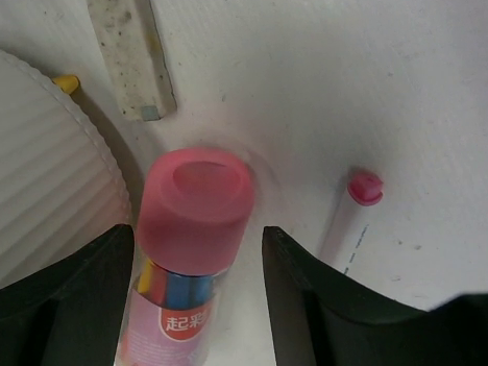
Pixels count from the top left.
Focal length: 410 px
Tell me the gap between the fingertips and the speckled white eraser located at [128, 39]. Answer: 7.5 cm
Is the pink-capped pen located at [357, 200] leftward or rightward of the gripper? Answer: right
